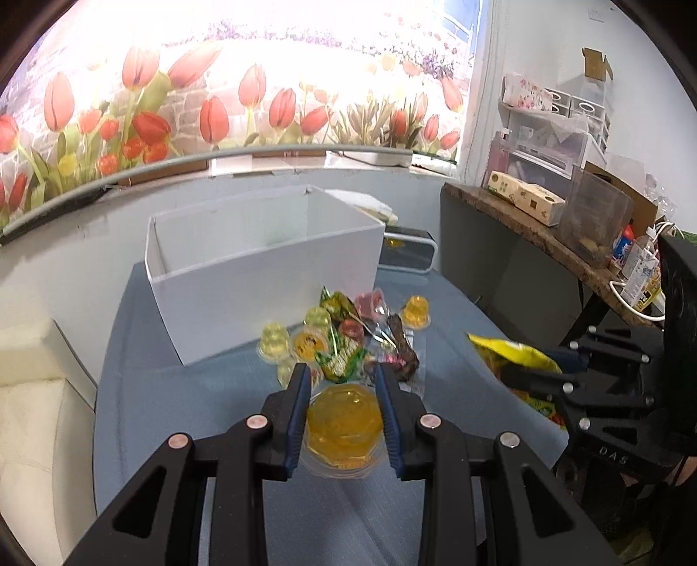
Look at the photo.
Input: between the yellow pouch at [514, 352] and the blue bench at [173, 392] which is further from camera
Output: the blue bench
Input: If you stretched a string from the yellow pouch at [514, 352] straight to the blue bench at [173, 392], how long would it be (inches)? A rough figure will do.
Output: 12 inches
Input: Which sits further from the lens, the spot at [419, 220] or the white box at [270, 270]?
Output: the spot at [419, 220]
Input: How far back from the lens is the spot at [526, 320] (inches)? A rough figure will do.
Output: 46 inches
Input: The spot at [409, 363] and the white box at [270, 270]: distance (inches)? A rough figure will do.
Output: 7 inches
Input: If you stretched a string from the spot at [214, 301] straight to the spot at [419, 220], how long would it be (inches)? A rough figure will do.
Output: 27 inches
Input: the spot at [214, 301] vs the spot at [409, 363], which is further away
Output: the spot at [409, 363]
Input: How far from the camera would you say the spot at [519, 174] is (inches)? A rough figure will do.
Output: 28 inches
